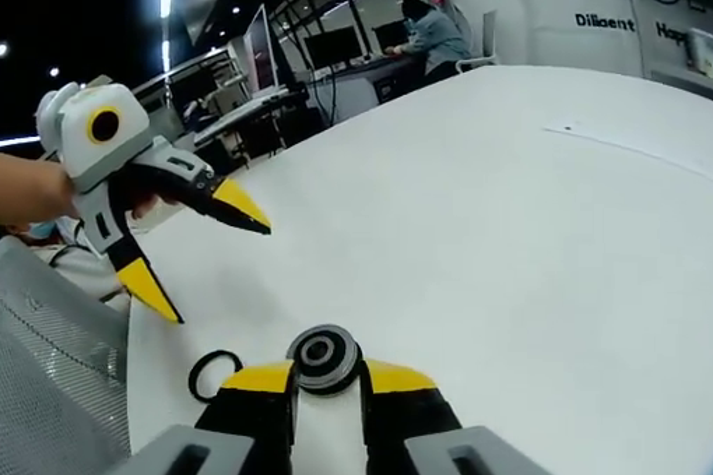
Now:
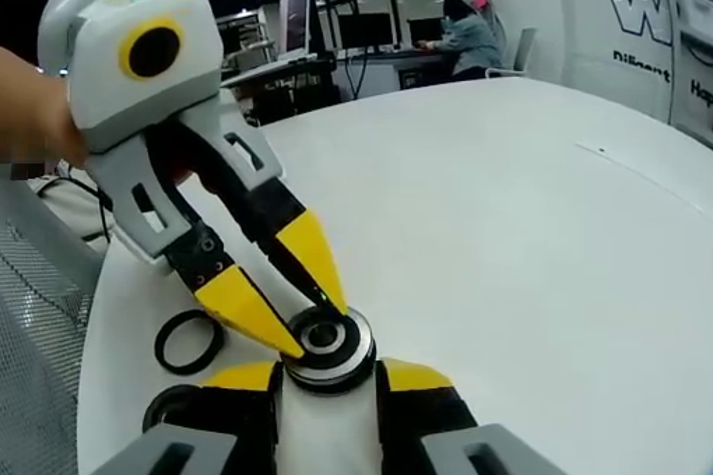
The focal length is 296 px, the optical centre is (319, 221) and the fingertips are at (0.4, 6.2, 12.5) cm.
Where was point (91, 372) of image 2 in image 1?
[137, 416]
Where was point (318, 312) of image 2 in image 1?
[312, 332]
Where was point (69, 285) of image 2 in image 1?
[96, 344]
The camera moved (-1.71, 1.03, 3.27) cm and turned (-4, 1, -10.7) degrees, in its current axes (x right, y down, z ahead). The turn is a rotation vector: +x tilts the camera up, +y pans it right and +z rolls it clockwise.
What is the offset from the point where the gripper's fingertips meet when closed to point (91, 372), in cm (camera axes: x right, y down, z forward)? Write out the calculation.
Match in image 1: (137, 416)
Lens distortion: too large to triangulate
Depth ≈ 13.1 cm
Right of the camera ≈ -14.9 cm
Down from the camera ≈ 9.9 cm
From the fingertips = (right, down, depth) - fingertips = (-14.9, 9.9, 13.1) - (0.4, 6.2, 12.5) = (-15.3, 3.7, 0.6) cm
If I closed now, would that point be between the fingertips? no
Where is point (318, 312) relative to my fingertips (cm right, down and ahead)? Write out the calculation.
Match in image 1: (312, 332)
Lens distortion: small
With the camera's turn undone = (312, 332) rotated by (4, -1, 10.7) degrees = (289, 306)
Disparity in x = 289 - 318 = -29 px
Pixels from centre = 289 - 319 = -30 px
Depth = (focal length × move right - pixels from centre × move ahead) / disparity = (296 × (-1.71) - (-30) × 3.27) / (-29) = (-506.16 - (-98.1)) / (-29) = -408.06 / (-29) = 14.1 cm
Right of the camera ≈ -0.1 cm
Down from the camera ≈ 4.5 cm
From the fingertips = (right, down, depth) - fingertips = (-0.1, 4.5, 14.1) - (0.4, 6.2, 12.5) = (-0.5, -1.7, 1.6) cm
If I closed now, would that point be between the fingertips? no
